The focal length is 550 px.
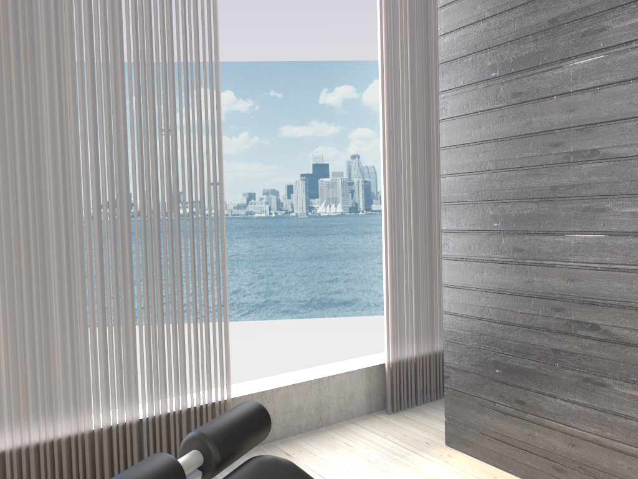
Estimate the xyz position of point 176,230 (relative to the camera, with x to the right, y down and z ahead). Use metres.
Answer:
(-0.60, -0.04, 2.32)

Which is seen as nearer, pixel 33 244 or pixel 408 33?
pixel 33 244

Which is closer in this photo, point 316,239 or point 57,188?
point 57,188

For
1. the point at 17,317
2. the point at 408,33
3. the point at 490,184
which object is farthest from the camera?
the point at 408,33

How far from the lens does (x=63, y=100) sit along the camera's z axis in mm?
2066

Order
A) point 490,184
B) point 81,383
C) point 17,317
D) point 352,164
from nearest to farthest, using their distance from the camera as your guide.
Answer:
point 17,317
point 81,383
point 490,184
point 352,164

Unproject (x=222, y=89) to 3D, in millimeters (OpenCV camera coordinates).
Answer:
(-5410, -8421, 31052)

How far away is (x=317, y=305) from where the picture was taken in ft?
105

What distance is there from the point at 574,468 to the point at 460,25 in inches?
72.9

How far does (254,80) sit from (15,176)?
3056 cm

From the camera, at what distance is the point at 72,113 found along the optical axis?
2.08 meters

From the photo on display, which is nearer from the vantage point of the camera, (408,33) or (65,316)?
(65,316)

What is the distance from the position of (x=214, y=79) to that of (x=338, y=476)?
1219 inches

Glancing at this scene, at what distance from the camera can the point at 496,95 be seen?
227 cm

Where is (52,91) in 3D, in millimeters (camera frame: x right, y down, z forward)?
(-1000, -554, 2070)

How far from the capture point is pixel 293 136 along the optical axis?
3145 cm

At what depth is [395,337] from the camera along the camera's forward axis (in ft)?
9.96

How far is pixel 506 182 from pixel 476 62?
1.76 ft

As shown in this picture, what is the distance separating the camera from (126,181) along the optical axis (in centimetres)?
221

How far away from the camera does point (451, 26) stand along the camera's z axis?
245 cm

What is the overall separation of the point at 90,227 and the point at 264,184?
29.5 meters

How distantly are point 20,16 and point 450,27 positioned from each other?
5.67 feet

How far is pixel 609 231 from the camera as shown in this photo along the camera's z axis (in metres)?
1.91
